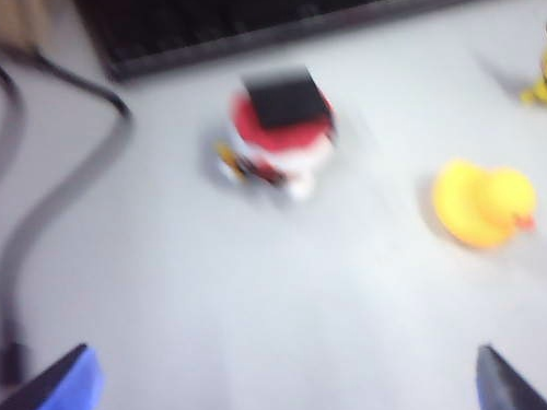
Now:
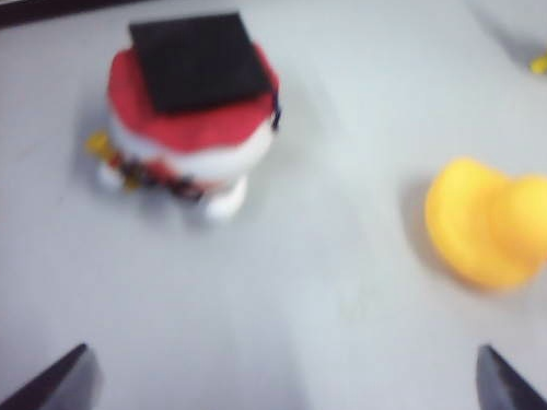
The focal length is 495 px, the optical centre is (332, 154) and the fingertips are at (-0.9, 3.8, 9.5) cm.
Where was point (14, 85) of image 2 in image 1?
[161, 118]
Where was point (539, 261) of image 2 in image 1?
[509, 225]
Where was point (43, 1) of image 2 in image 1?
[174, 61]
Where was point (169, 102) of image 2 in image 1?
[267, 121]
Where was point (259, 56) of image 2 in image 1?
[320, 94]
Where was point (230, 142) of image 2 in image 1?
[302, 146]
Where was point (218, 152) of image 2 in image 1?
[295, 152]
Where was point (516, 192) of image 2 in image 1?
[491, 180]
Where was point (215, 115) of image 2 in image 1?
[293, 129]
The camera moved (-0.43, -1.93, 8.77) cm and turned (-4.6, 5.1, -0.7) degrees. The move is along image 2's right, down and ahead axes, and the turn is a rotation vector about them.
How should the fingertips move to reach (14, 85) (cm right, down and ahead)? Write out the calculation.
In image 1: (161, 118)
Lens distortion: small
Without the rotation = (161, 118) rotated by (4.6, -5.1, 0.7) degrees = (109, 73)
Shift in x = 109 − 14 = 95 px
Pixels from centre = 109 − 332 = -223 px
Depth = (focal length × move right − pixels from centre × move ahead) ÷ shift = (495 × (-0.43) − (-223) × 8.77) ÷ 95 = (-212.85 − (-1955.71)) ÷ 95 = 1742.86 ÷ 95 = 18.3 cm
Right of the camera = (x − centre x) × depth ÷ focal length = (14 − 332) × 18.3 ÷ 495 = -11.8 cm
Down from the camera = (y − centre y) × depth ÷ focal length = (85 − 154) × 18.3 ÷ 495 = -2.6 cm
From the fingertips = (right, down, depth) − fingertips = (-11.8, -2.6, 18.3) − (-0.9, 3.8, 9.5) = (-10.9, -6.4, 8.8) cm
Between the fingers? no
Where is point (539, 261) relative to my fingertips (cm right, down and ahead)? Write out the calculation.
In image 1: (509, 225)
Lens distortion: small
Without the rotation = (509, 225) rotated by (4.6, -5.1, 0.7) degrees = (459, 185)
Shift in x = 459 − 539 = -80 px
Pixels from centre = 459 − 332 = 127 px
Depth = (focal length × move right − pixels from centre × move ahead) ÷ shift = (495 × (-0.43) − 127 × 8.77) ÷ (-80) = (-212.85 − 1113.79) ÷ (-80) = -1326.64 ÷ (-80) = 16.6 cm
Right of the camera = (x − centre x) × depth ÷ focal length = (539 − 332) × 16.6 ÷ 495 = 6.9 cm
Down from the camera = (y − centre y) × depth ÷ focal length = (261 − 154) × 16.6 ÷ 495 = 3.6 cm
From the fingertips = (right, down, depth) − fingertips = (6.9, 3.6, 16.6) − (-0.9, 3.8, 9.5) = (7.8, -0.2, 7.1) cm
Between the fingers? no
